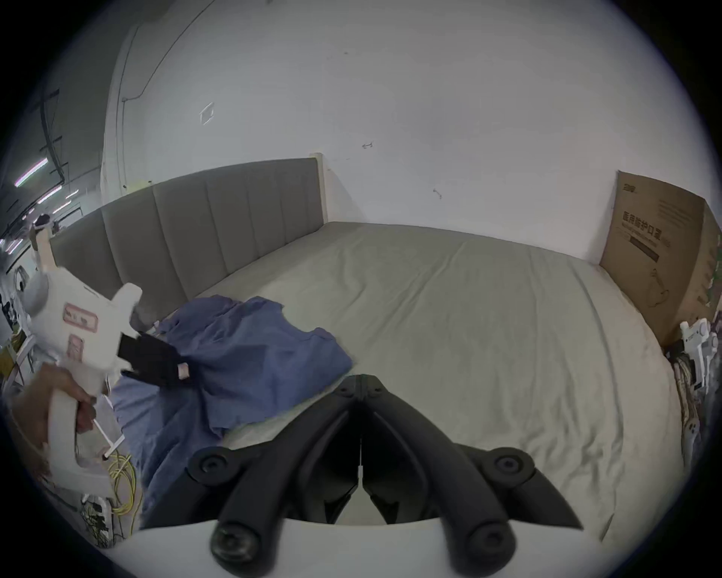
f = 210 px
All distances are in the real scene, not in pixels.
Distance between point (x=451, y=349) and point (x=515, y=445) please
0.186 meters
Quick one: depth of point (x=513, y=350)?
0.303 meters
Estimate the distance between the camera and point (x=334, y=259).
0.664 meters
Say the depth of point (x=451, y=349).
0.326 meters
How far is point (x=517, y=437) from me, looking through this camera?
0.179 meters
What distance separates point (x=334, y=259) from point (x=206, y=168)?
1.731 meters
Compute the depth of point (x=206, y=168) in camera coordinates.
1.352 meters
Let me check the distance from point (x=340, y=330) to point (x=513, y=350).
0.317 meters
